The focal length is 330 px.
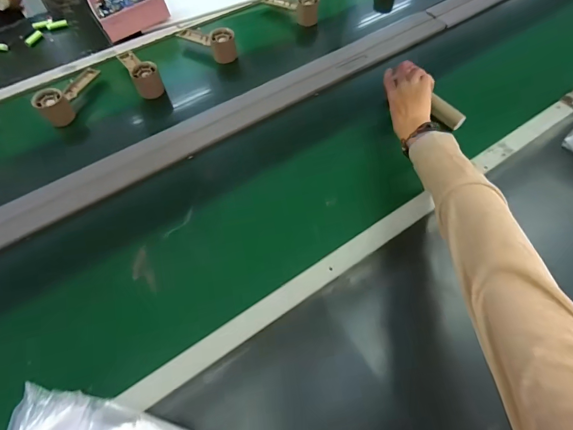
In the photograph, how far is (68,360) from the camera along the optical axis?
1.316 feet

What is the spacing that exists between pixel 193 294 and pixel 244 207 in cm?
15.7

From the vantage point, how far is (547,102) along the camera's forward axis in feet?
2.166

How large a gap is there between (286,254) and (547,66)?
630 mm

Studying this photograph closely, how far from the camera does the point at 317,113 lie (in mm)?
672

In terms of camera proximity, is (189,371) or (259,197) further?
(259,197)

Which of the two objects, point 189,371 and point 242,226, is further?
point 242,226

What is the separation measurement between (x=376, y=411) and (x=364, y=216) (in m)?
0.285

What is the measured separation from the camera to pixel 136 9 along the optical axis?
76.8 cm

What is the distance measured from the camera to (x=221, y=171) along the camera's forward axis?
23.06 inches

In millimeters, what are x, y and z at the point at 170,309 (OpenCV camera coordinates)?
(-163, 131, 456)

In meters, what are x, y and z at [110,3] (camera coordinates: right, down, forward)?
(-0.441, -0.531, 0.776)

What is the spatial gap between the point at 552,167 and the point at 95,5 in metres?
1.063

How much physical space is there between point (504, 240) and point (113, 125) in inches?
34.07

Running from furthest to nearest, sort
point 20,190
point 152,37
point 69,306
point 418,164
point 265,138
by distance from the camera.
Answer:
1. point 152,37
2. point 20,190
3. point 265,138
4. point 418,164
5. point 69,306

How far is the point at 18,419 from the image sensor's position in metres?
0.360

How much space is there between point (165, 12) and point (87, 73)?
0.259 meters

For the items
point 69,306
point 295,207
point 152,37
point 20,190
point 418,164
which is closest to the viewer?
point 69,306

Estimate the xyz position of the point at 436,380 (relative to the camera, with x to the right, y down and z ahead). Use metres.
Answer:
(0.205, 0.227, 0.468)

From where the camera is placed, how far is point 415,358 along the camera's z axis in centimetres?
48.8

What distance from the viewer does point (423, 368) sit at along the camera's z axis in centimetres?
48.0

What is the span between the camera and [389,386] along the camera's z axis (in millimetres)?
487
